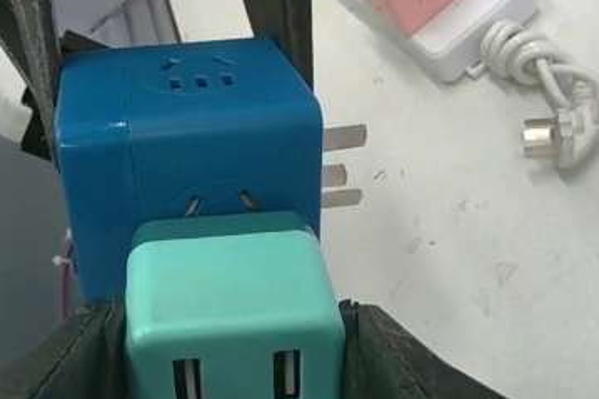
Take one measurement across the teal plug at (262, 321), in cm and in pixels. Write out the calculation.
Physical size ≈ 3.7 cm
Edges: (127, 331), (339, 316)
Size in pixels = sqrt((339 - 127)^2 + (331 - 316)^2) = 213 px
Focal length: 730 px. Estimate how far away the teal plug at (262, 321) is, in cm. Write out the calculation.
Depth = focal length * physical size / size in pixels = 730 * 3.7 / 213 = 12.7 cm
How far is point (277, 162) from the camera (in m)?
0.165
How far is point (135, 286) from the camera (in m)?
0.137
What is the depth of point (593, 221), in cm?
38.9
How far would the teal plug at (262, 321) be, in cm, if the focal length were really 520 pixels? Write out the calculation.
Depth = focal length * physical size / size in pixels = 520 * 3.7 / 213 = 9.0 cm
